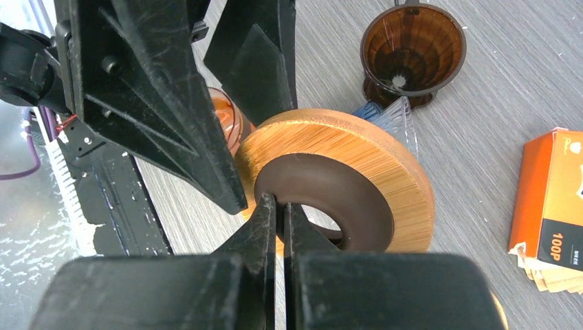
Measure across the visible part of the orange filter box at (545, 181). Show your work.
Actual size ≈ 13.1 cm
Edge pixels: (545, 133), (545, 262)
Size in the image = 262 - 133 = 129 px
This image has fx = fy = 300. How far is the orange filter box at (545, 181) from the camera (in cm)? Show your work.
Depth = focal length * actual size / size in the image = 300 * 13.1 / 129 = 30.5 cm
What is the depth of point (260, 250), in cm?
8.2
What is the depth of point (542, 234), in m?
0.28
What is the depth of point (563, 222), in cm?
28.2
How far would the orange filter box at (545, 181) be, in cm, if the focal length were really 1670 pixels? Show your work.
Depth = focal length * actual size / size in the image = 1670 * 13.1 / 129 = 169.6 cm
